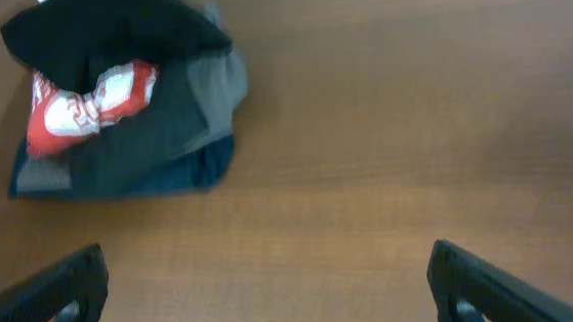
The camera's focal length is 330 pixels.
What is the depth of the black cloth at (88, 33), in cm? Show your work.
Actual size ≈ 18.0 cm
Opposite edges: (13, 56), (186, 5)
Apparent size = √((186 - 13)² + (56 - 5)²) = 180 px
Depth = focal length · actual size / apparent size = 330 · 18.0 / 180 = 33.0 cm
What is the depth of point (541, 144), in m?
0.353
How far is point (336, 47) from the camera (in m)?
0.488
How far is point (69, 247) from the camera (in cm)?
40.5
